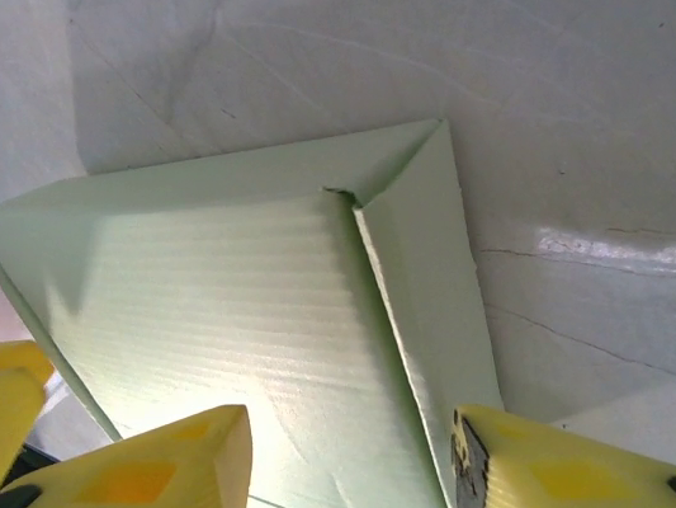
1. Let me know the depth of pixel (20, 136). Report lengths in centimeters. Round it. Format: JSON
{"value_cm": 20}
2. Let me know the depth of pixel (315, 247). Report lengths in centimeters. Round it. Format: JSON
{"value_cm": 9}
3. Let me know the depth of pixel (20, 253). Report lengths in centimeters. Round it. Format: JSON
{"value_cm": 15}
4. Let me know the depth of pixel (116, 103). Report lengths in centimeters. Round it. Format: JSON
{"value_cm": 16}
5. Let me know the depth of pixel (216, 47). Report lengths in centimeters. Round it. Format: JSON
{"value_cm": 13}
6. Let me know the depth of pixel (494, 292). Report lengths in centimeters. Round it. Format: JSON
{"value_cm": 13}
